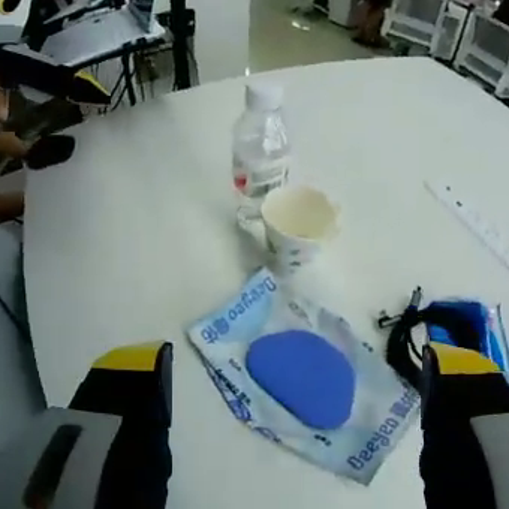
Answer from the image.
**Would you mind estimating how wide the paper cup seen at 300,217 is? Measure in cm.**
6.6

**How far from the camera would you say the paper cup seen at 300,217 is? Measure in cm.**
29.7

